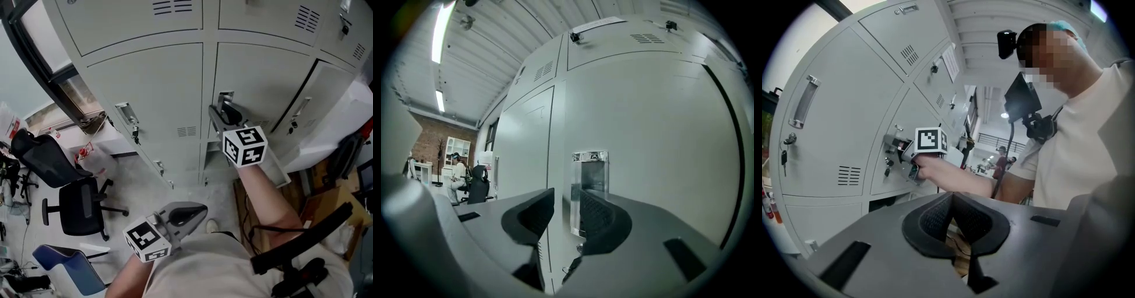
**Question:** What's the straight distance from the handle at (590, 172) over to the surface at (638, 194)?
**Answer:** 2.3 inches

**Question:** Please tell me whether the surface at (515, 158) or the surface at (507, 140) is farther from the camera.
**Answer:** the surface at (507, 140)

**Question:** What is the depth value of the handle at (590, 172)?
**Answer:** 3.9 inches

